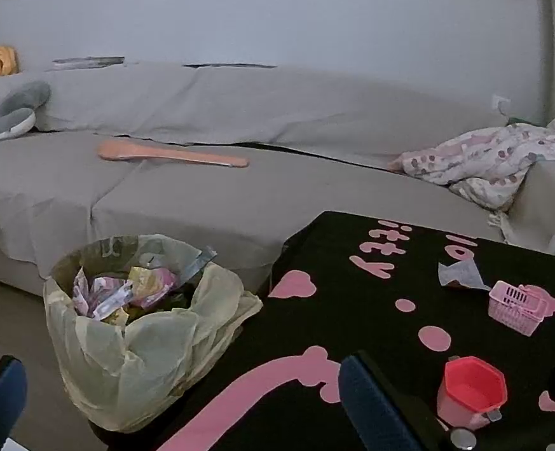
please estimate depth for the spot at pixel column 75, row 101 Around 140.2 cm.
Please tell me the depth of the spot at pixel column 167, row 97 as seen from the camera. Somewhere near 134.4 cm.
Not the pixel distance, the real one: how far is the spot at pixel column 75, row 101 from the spot at pixel column 210, row 106? That's roughly 59.4 cm.
What's the depth of the spot at pixel column 438, row 311 in this frame? 46.2 cm, roughly.
Looking at this photo, what's the depth of the spot at pixel column 70, row 328? The spot at pixel column 70, row 328 sits about 35.0 cm away.
The spot at pixel column 189, row 298 or the spot at pixel column 351, row 389, which one's closer? Should be the spot at pixel column 351, row 389.
